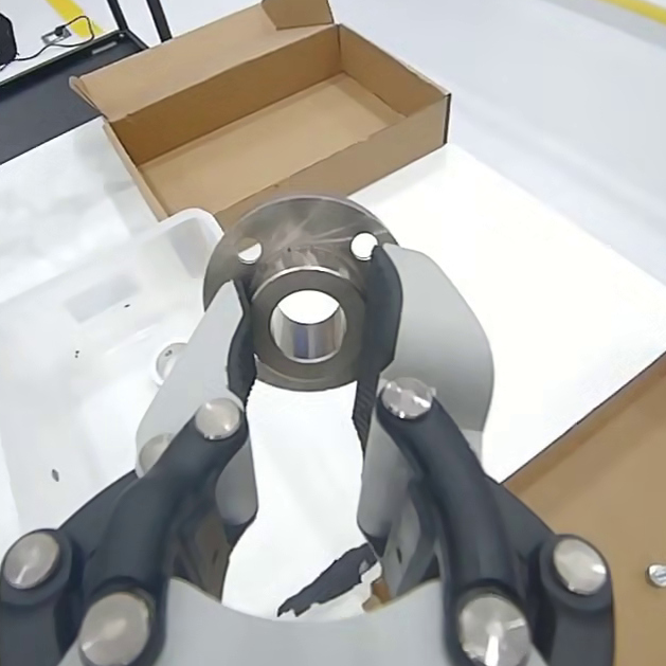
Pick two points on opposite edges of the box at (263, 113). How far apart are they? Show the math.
Actual span ≈ 35.1 cm
Edges: (130, 171), (393, 58)
Apparent span = √((393 − 130)² + (171 − 58)²) = 286 px
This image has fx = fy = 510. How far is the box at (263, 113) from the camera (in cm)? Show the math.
Depth = focal length × actual span / apparent span = 510 × 35.1 / 286 = 62.6 cm
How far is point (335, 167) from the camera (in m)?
0.52
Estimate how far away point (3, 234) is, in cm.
59.3
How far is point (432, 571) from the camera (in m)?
0.07
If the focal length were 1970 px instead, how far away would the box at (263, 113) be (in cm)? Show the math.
Depth = focal length × actual span / apparent span = 1970 × 35.1 / 286 = 241.8 cm
